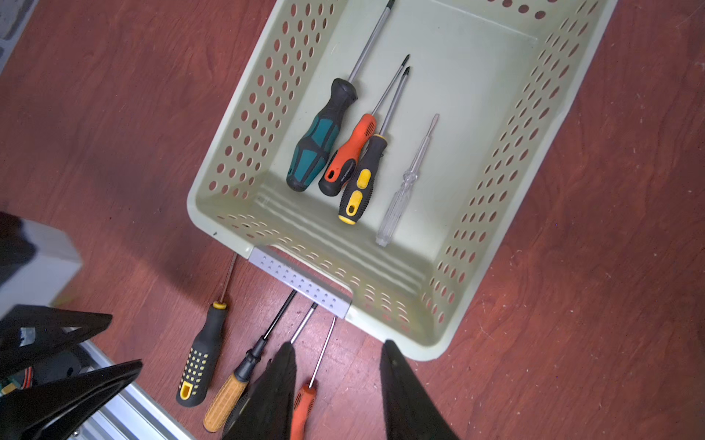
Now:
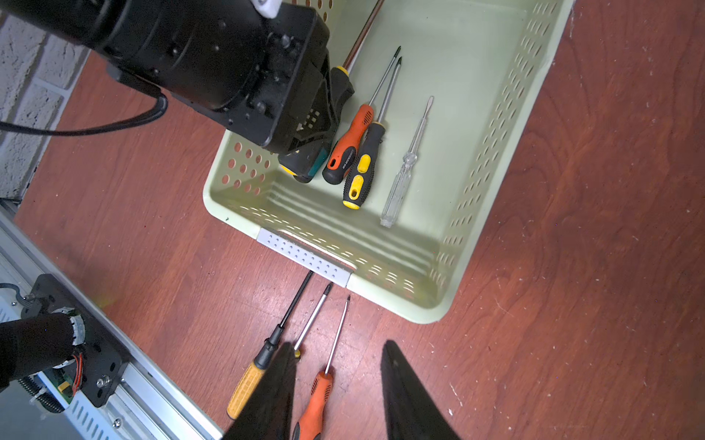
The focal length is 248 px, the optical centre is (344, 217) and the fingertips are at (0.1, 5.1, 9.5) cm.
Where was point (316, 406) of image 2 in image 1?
[298, 420]
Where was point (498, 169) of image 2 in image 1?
[504, 213]
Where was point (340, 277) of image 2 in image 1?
[339, 308]
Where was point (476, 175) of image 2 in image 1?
[477, 206]
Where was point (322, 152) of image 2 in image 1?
[320, 161]
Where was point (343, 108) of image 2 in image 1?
[345, 114]
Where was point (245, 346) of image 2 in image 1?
[224, 356]
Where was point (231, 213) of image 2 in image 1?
[219, 228]
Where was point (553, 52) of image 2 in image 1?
[572, 100]
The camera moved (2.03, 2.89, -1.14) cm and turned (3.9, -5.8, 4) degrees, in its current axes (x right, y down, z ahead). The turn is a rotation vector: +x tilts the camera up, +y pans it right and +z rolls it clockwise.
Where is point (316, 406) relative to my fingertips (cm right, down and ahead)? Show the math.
In image 1: (298, 420)
Lens distortion: small
With the camera's turn undone = (298, 420) rotated by (-3.9, 5.8, -4) degrees = (337, 449)
Disparity in y = 449 - 406 = 43 px
Pixels from centre = 449 - 217 = 232 px
Depth = (focal length × move down - pixels from centre × move ahead) / disparity = (248 × 2.89 - 232 × (-1.14)) / 43 = (716.72 - (-264.48)) / 43 = 981.2 / 43 = 22.8 cm
Right of the camera ≈ -2.6 cm
Down from the camera ≈ 16.2 cm
Offset = (right, down, depth) - fingertips = (-2.6, 16.2, 22.8) - (0.1, 5.1, 9.5) = (-2.7, 11.1, 13.3) cm
Would the fingertips close on that exact spot? no
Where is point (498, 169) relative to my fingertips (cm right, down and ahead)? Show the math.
In image 1: (504, 213)
Lens distortion: small
With the camera's turn undone = (504, 213) rotated by (-3.9, 5.8, -4) degrees = (542, 217)
Disparity in y = 217 - 169 = 48 px
Pixels from centre = 217 - 217 = 0 px
Depth = (focal length × move down - pixels from centre × move ahead) / disparity = (248 × 2.89 - 0 × (-1.14)) / 48 = (716.72 - 0) / 48 = 716.72 / 48 = 14.9 cm
Right of the camera ≈ 9.3 cm
Down from the camera ≈ -2.7 cm
Offset = (right, down, depth) - fingertips = (9.3, -2.7, 14.9) - (0.1, 5.1, 9.5) = (9.2, -7.8, 5.4) cm
Would the fingertips close on that exact spot? no
